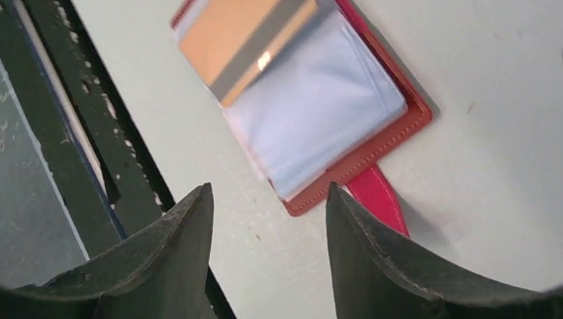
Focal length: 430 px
In camera coordinates, the spot at pixel (181,257) has a depth of 9.7 cm.
The spot at pixel (181,257) and the spot at pixel (357,108) are 14.7 cm apart.
Straight-line distance, the spot at pixel (185,85) to the spot at pixel (256,235): 11.6 cm.
The z-distance from the camera to the spot at pixel (323,195) is 25.0 cm.
The depth of the spot at pixel (357,108) is 22.1 cm.
Compared with the spot at pixel (294,215), the spot at pixel (185,85) is farther from the lens by 3.9 cm.
distance from the spot at pixel (157,271) to the spot at pixel (294,215) is roughly 18.6 cm
From the viewpoint of this photo, the spot at pixel (157,271) is 7.8 cm away.
